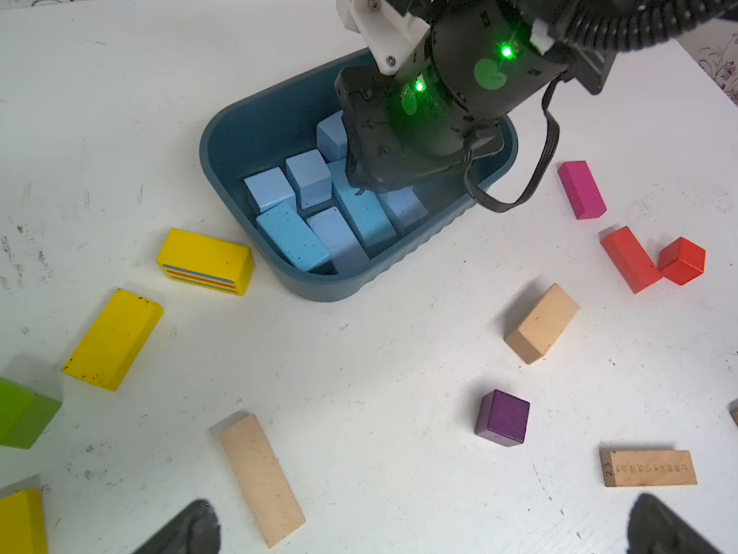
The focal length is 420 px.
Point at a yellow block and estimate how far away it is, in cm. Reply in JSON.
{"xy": [110, 346], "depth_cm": 27.9}
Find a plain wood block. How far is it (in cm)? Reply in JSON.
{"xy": [266, 490], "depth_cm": 26.6}
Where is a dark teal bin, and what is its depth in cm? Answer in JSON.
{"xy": [262, 130], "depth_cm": 34.6}
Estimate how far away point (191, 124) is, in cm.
37.9
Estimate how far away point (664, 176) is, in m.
0.493
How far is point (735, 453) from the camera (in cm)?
36.7
